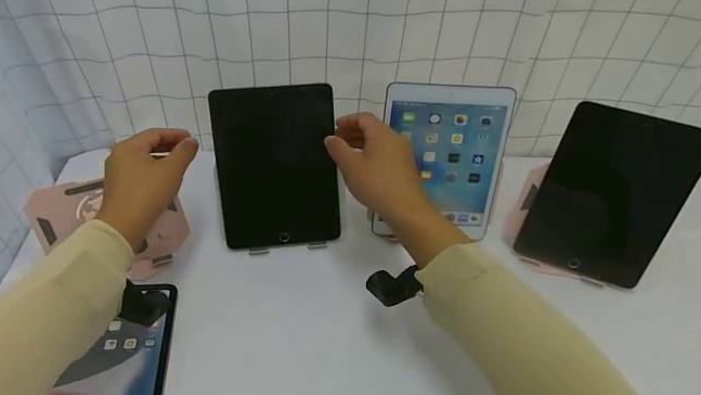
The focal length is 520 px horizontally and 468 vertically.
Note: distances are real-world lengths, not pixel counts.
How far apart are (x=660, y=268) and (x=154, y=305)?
1.746 ft

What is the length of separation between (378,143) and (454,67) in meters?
0.23

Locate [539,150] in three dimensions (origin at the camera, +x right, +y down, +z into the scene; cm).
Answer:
(26.8, -7.4, 75.6)

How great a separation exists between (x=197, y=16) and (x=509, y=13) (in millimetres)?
354

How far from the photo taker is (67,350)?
343mm

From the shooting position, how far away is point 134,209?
0.42 m

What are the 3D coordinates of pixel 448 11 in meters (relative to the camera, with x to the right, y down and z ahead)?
(0.110, -0.233, 0.589)

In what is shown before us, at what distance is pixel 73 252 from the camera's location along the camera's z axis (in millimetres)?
373

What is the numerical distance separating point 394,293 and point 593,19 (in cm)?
42.7

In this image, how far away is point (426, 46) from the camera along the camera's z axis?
2.028 ft

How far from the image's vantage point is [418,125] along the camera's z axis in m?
0.56

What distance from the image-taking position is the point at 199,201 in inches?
26.72

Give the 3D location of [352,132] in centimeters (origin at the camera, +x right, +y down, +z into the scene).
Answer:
(0.2, -7.4, 53.6)

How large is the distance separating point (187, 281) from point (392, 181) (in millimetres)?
268

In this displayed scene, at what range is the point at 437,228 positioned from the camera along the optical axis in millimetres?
454

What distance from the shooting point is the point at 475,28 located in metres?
0.61

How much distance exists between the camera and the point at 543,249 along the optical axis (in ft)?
2.78
